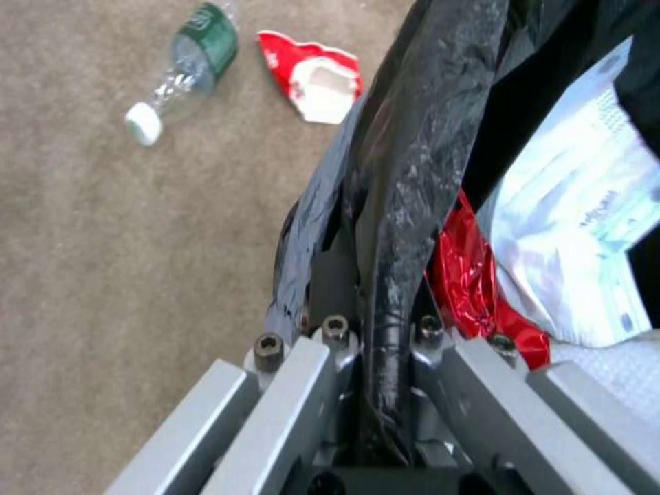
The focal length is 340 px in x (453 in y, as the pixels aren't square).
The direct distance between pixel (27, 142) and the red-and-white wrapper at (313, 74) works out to 13.1 in.
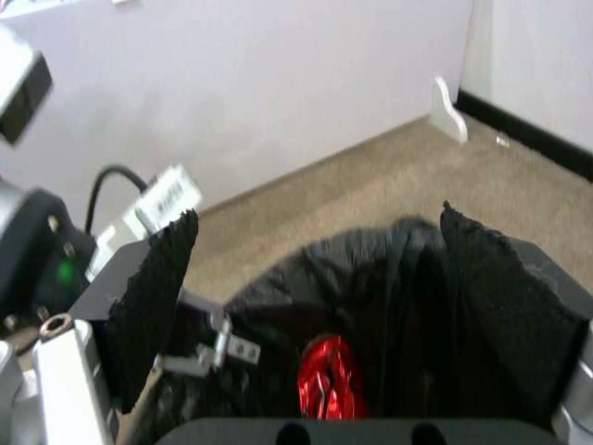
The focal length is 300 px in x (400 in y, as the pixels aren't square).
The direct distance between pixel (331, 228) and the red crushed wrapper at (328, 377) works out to 19.0 in.
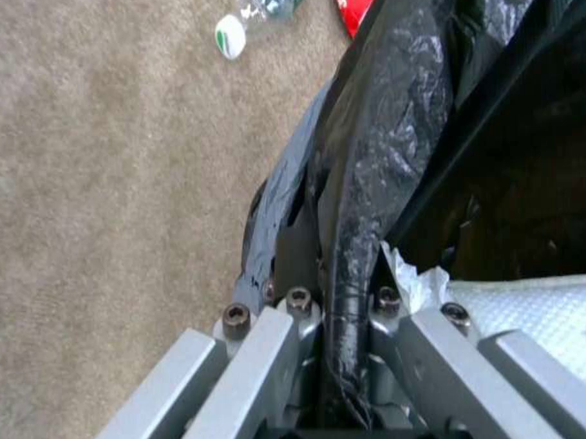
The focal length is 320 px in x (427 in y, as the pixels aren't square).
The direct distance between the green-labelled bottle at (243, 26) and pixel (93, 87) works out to 6.4 in.
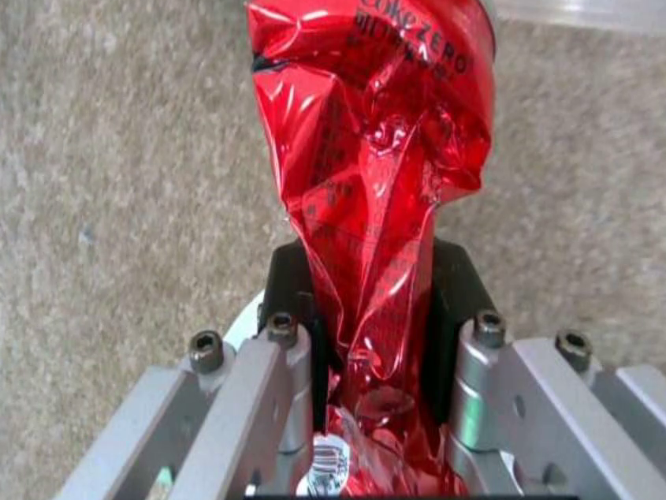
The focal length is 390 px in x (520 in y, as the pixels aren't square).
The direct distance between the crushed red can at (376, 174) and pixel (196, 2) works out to 4.9 in.
